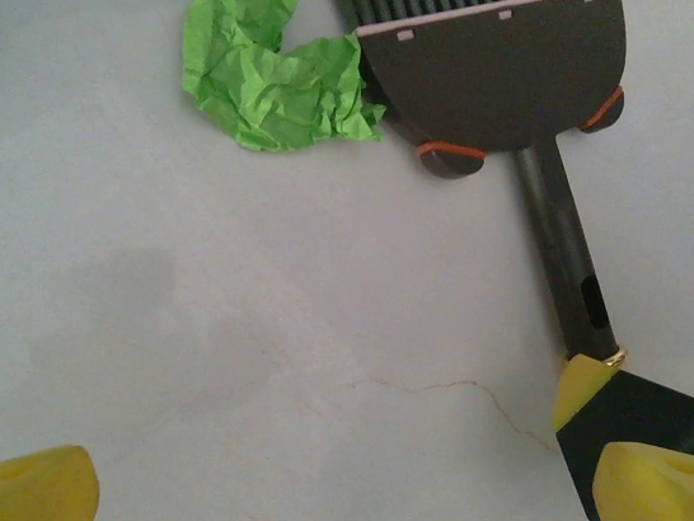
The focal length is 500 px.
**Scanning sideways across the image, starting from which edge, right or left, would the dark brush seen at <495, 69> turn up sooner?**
right

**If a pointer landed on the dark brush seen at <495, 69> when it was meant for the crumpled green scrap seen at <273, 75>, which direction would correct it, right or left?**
left

